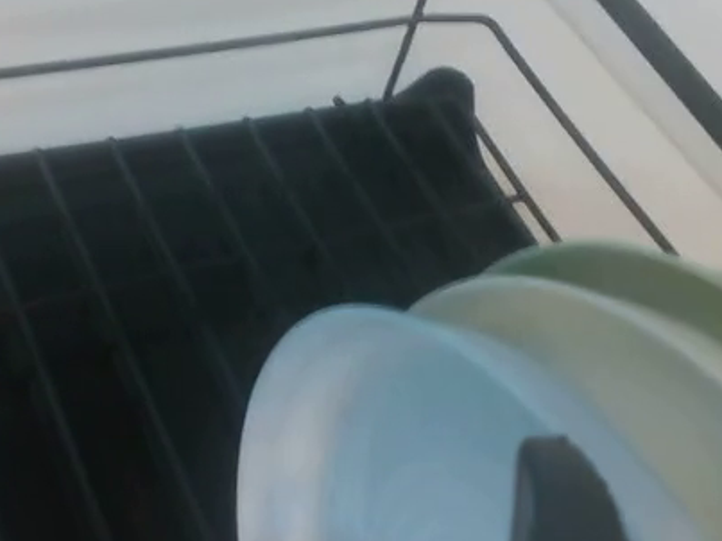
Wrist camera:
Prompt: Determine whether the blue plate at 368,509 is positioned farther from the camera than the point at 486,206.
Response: no

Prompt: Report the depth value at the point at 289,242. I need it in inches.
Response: 16.7 in

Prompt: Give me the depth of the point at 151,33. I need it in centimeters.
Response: 49.1 cm

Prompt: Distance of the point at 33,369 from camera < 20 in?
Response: yes

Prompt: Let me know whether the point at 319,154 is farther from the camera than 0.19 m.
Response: yes

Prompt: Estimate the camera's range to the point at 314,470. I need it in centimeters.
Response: 27.6 cm

